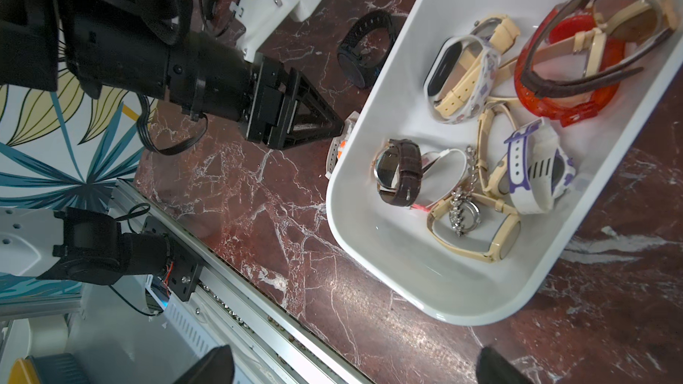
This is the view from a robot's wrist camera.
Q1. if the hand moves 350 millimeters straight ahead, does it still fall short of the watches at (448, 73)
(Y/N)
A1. N

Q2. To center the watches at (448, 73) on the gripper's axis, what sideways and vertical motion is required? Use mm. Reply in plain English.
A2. Move the gripper 87 millimeters to the right and 94 millimeters up.

